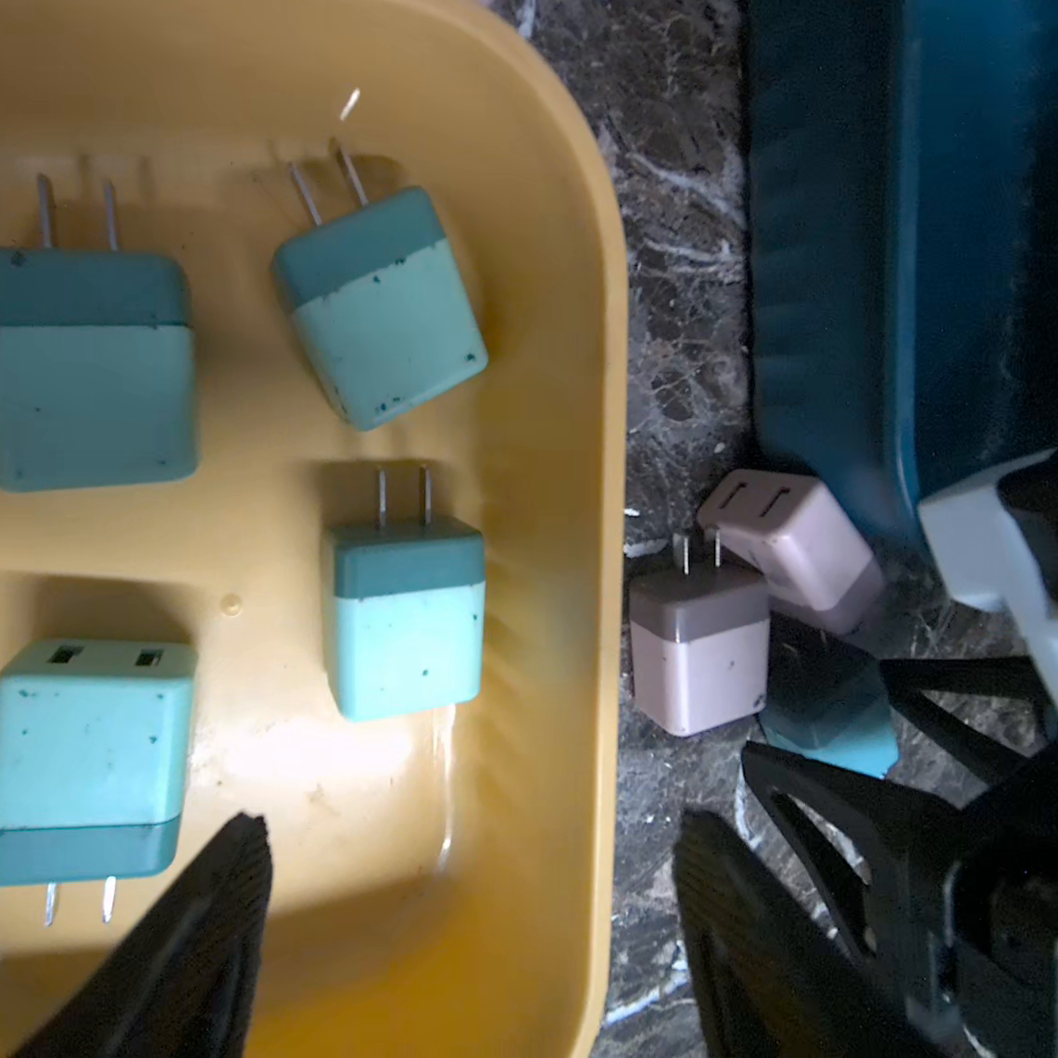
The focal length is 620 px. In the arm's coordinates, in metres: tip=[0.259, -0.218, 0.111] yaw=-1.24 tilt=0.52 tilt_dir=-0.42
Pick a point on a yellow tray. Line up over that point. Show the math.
Yellow tray: at (561, 426)
Where the gripper would land: (371, 675)
Offset right in the image ≈ 0.042 m
Offset up in the image ≈ 0.058 m
Image right, in the arm's axes = (cos(yaw), sin(yaw)) = (cos(-1.24), sin(-1.24)) = (0.325, -0.946)
Image up, in the arm's axes = (-sin(yaw), cos(yaw)) = (0.946, 0.325)
Move = offset right × image right + offset up × image up = 0.042 × (0.325, -0.946) + 0.058 × (0.946, 0.325) = (0.069, -0.021) m
New position = tip + move = (0.259, -0.218) + (0.069, -0.021) = (0.328, -0.239) m
Length of the move = √(0.069² + (-0.021)²) = 0.072 m
Lined up already (within 0.02 m)? 0.072 ≥ 0.02, so no
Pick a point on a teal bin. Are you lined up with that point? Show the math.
Teal bin: at (986, 236)
Where the gripper would land: (371, 675)
Offset right in the image ≈ 0.264 m
Offset up in the image ≈ 0.131 m
Image right, in the arm's axes = (cos(yaw), sin(yaw)) = (cos(-1.24), sin(-1.24)) = (0.325, -0.946)
Image up, in the arm's axes = (-sin(yaw), cos(yaw)) = (0.946, 0.325)
Move = offset right × image right + offset up × image up = 0.264 × (0.325, -0.946) + 0.131 × (0.946, 0.325) = (0.210, -0.207) m
New position = tip + move = (0.259, -0.218) + (0.210, -0.207) = (0.469, -0.425) m
Length of the move = √(0.210² + (-0.207)²) = 0.295 m
Lined up (within 0.02 m)? 0.295 ≥ 0.02, so no
